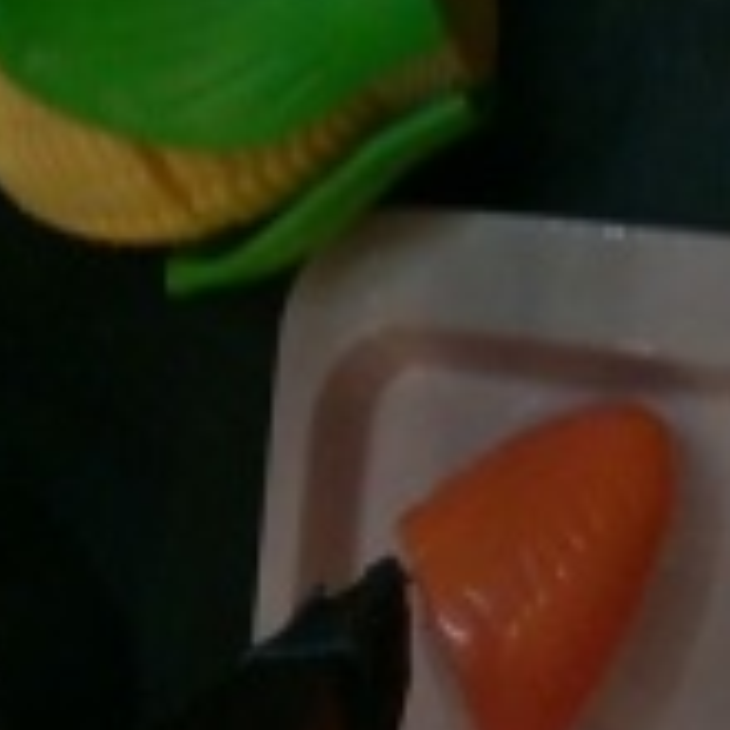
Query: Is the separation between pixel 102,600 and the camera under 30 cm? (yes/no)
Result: yes
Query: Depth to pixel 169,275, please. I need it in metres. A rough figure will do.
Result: The depth of pixel 169,275 is 0.16 m.
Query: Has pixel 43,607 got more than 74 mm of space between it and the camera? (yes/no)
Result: yes
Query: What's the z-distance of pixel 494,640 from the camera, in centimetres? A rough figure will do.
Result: The distance from the camera to pixel 494,640 is 14 cm.
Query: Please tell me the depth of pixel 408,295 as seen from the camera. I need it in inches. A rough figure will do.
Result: The distance from the camera to pixel 408,295 is 6 in.
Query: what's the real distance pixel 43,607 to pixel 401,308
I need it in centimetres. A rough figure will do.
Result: Going straight from pixel 43,607 to pixel 401,308 covers 7 cm.
